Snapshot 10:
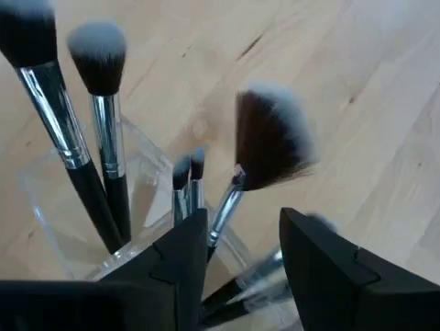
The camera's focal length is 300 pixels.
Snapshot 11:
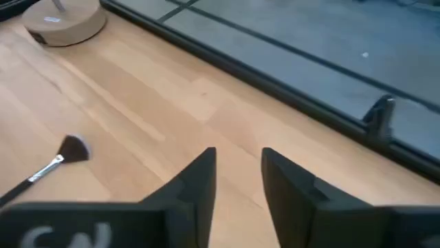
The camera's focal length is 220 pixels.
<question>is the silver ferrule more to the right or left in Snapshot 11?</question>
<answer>left</answer>
